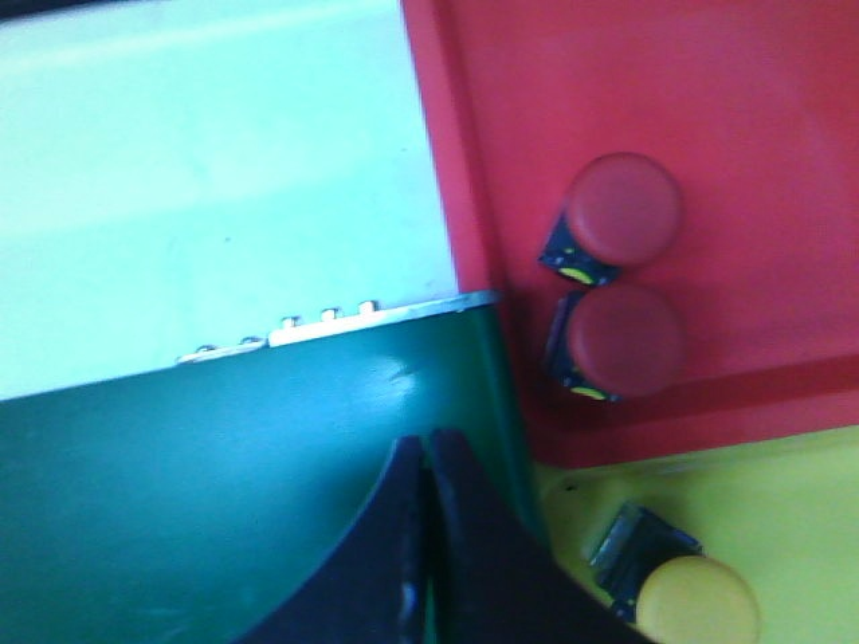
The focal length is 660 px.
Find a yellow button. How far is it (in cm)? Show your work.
Location: (693, 600)
Endpoints: (638, 600), (754, 600)
Apparent span = 754 - 638 = 116 px
Actual span ≈ 3.6 cm
Depth = focal length * actual span / apparent span = 660 * 3.6 / 116 = 20.5 cm
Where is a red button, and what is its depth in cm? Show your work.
Location: (624, 204)
Endpoints: (584, 168), (664, 249)
Apparent span = sqrt((664 - 584)^2 + (249 - 168)^2) = 114 px
Actual span ≈ 3.7 cm
Depth = focal length * actual span / apparent span = 660 * 3.7 / 114 = 21.4 cm
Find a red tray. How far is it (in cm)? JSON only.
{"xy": [734, 93], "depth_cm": 29.7}
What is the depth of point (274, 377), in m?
0.22
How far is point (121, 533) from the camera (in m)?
0.22
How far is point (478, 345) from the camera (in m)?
0.22
